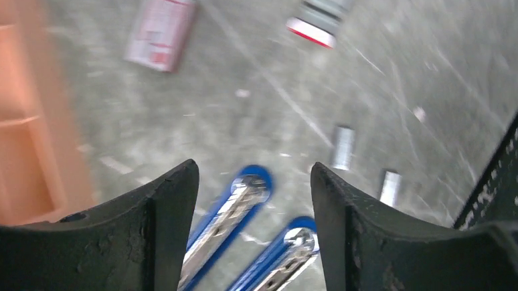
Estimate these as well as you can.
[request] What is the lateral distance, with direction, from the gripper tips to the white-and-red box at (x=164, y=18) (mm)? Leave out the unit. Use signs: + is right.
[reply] -86
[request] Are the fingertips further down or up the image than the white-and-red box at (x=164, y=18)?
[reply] down
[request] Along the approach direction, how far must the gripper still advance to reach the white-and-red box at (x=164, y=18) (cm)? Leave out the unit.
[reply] 16.1
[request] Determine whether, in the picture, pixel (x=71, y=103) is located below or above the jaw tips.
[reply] above
